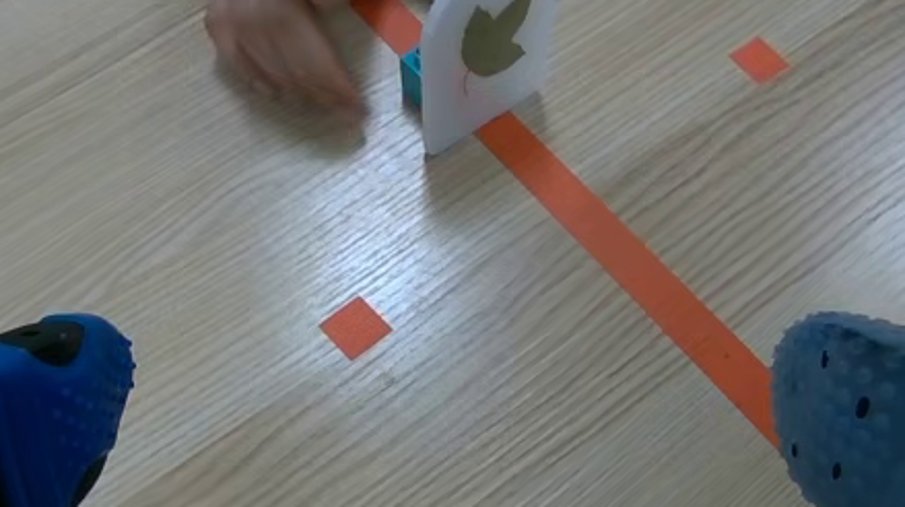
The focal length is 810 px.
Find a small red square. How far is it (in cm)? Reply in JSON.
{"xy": [355, 326], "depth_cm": 30.9}
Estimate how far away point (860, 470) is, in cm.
9.1
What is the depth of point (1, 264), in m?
0.33
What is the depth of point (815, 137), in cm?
33.8
